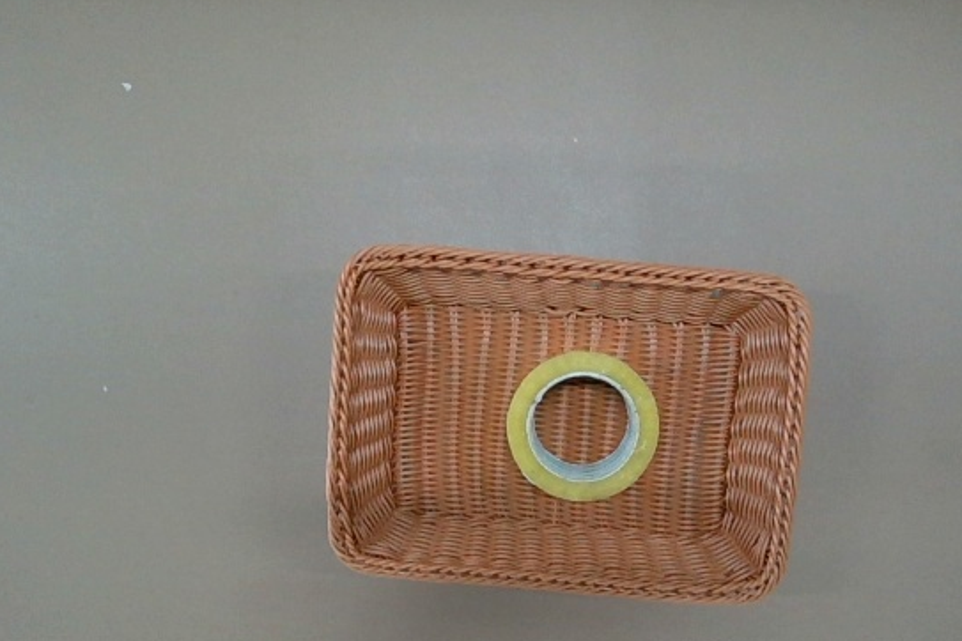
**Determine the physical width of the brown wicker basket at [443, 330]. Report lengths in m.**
About 0.241 m

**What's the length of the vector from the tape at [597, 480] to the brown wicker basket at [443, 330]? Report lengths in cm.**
About 17.2 cm

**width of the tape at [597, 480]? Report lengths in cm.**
About 11.1 cm

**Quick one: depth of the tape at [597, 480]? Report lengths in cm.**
About 51.0 cm

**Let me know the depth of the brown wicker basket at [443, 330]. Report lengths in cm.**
About 55.4 cm

